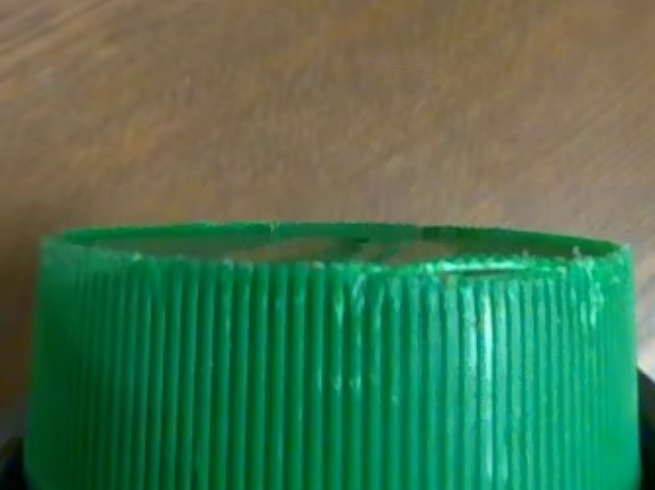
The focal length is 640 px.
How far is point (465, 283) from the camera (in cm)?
5.7
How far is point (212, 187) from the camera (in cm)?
18.3
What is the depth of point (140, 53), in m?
0.194
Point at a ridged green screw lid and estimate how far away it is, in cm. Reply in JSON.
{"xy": [291, 369], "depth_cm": 5.4}
